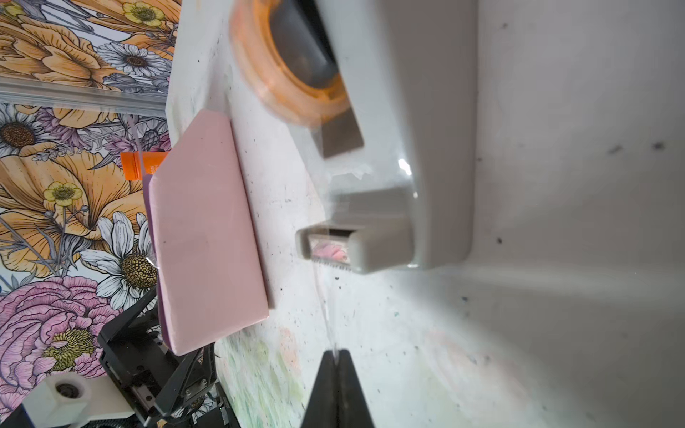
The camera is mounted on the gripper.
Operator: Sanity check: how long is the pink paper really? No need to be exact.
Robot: around 17 centimeters
